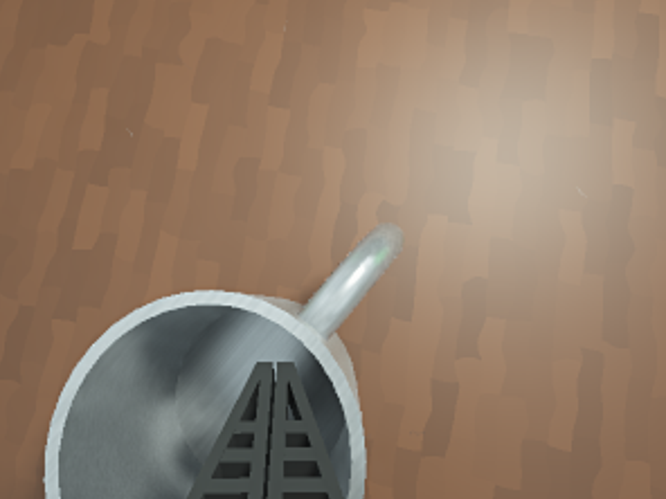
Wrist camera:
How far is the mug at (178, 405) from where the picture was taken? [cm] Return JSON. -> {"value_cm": 20.2}
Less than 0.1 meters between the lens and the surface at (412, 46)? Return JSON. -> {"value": false}
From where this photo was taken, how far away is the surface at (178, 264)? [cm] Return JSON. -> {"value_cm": 21.1}
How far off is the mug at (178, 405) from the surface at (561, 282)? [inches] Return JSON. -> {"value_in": 5.8}
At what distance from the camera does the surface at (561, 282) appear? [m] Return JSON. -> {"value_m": 0.208}
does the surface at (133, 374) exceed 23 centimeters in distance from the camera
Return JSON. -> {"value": false}
